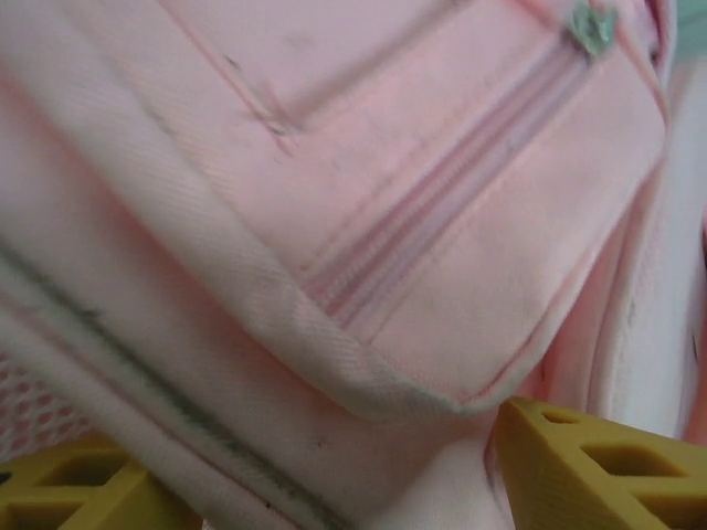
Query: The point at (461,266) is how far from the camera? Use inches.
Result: approx. 3.8 in
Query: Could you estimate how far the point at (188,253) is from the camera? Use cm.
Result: approx. 6.8 cm
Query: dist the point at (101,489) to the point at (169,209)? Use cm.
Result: approx. 4.2 cm
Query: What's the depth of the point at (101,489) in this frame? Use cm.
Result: approx. 6.1 cm
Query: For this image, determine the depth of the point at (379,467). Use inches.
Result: approx. 3.3 in
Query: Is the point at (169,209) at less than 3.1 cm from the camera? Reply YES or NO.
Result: NO
